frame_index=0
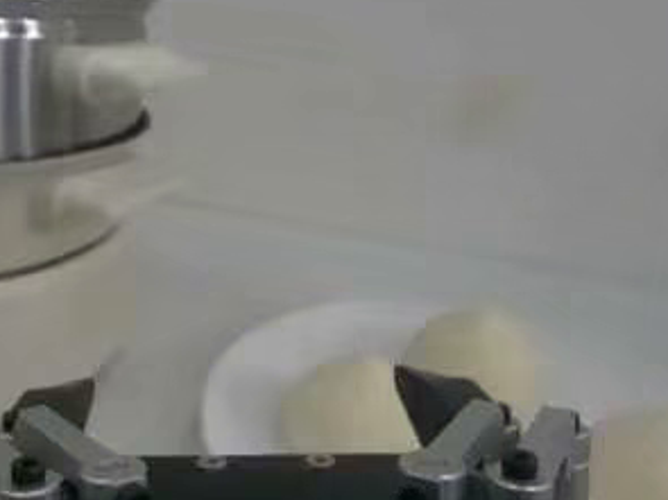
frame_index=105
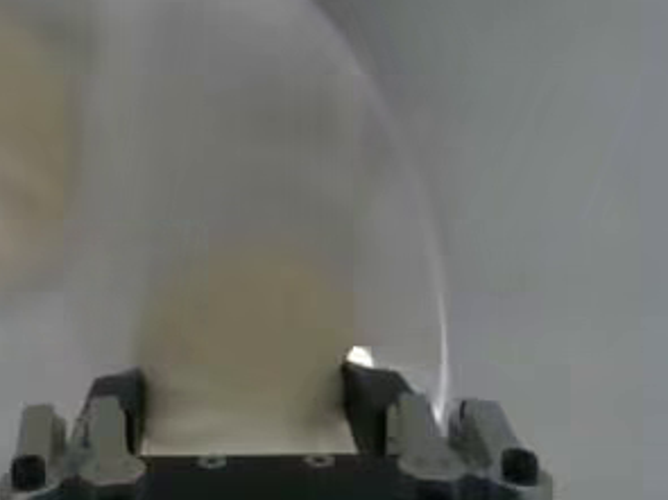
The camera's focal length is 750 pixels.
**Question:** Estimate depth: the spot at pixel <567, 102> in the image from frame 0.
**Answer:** 695 mm

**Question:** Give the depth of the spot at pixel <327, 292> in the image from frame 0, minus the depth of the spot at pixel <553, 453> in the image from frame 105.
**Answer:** 345 mm

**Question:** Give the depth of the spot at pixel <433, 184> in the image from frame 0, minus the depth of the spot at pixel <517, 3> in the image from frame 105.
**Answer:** 437 mm

